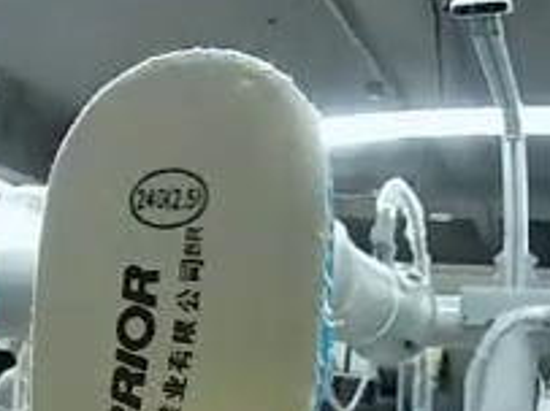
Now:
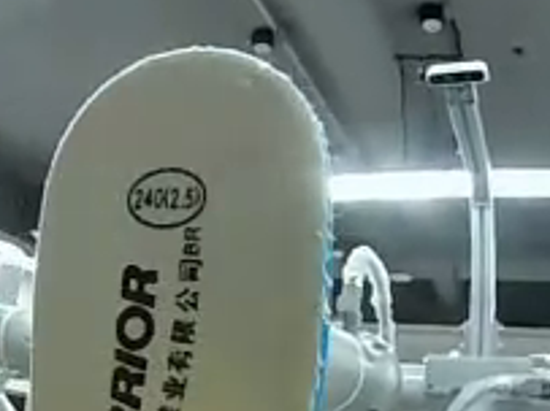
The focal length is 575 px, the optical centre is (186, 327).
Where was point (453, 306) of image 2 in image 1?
[490, 243]
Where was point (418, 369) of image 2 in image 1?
[453, 301]
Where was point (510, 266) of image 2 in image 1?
[546, 204]
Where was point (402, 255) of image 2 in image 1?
[438, 192]
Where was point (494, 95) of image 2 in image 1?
[524, 32]
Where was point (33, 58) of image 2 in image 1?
[62, 8]
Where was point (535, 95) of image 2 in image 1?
out of view
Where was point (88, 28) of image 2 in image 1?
out of view
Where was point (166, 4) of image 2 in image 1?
out of view
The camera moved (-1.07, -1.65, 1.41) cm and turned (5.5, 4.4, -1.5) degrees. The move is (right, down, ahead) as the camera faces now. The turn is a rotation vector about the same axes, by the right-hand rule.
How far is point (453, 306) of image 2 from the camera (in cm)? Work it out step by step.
Same point in image 1: (490, 243)
Lens distortion: too large to triangulate
Depth ≈ 495.9 cm
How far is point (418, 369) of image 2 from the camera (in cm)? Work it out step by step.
Same point in image 1: (453, 301)
Lens distortion: too large to triangulate
Depth ≈ 90.1 cm
